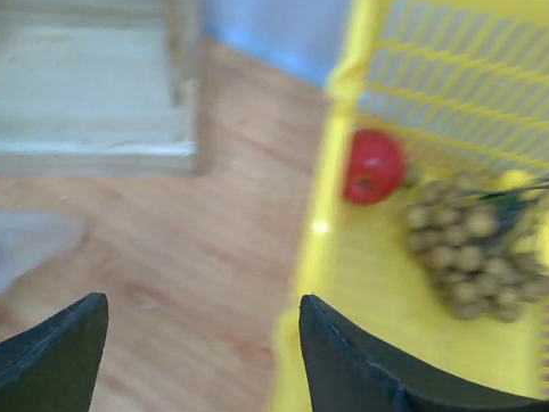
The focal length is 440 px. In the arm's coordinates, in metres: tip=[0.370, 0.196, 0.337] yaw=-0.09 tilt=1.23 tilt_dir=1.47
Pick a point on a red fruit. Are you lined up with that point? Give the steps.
Red fruit: pixel (375, 173)
Going straight down, the gripper lands at: (203, 378)
Error right in the image ≈ 0.175 m
Error up in the image ≈ 0.200 m
Image right, in the arm's axes = (cos(yaw), sin(yaw)) = (cos(-0.09), sin(-0.09)) = (0.996, -0.090)
Image up, in the arm's axes = (-sin(yaw), cos(yaw)) = (0.090, 0.996)
Move = error right × image right + error up × image up = 0.175 × (0.996, -0.090) + 0.200 × (0.090, 0.996) = (0.192, 0.183) m
Target = tip + move = (0.370, 0.196) + (0.192, 0.183) = (0.562, 0.379) m
Distance to move = √(0.192² + 0.183²) = 0.265 m
Lined up (within 0.02 m)? 0.265 ≥ 0.02, so no
